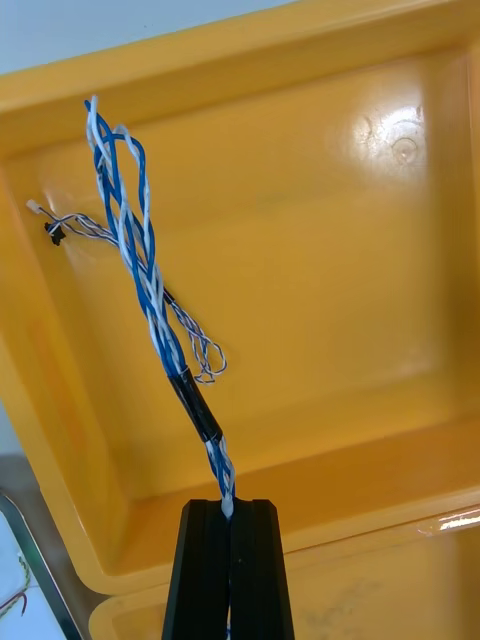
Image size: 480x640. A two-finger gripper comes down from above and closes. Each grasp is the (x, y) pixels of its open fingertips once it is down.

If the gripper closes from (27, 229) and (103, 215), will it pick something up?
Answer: No

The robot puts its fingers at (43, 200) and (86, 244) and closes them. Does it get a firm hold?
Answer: Yes

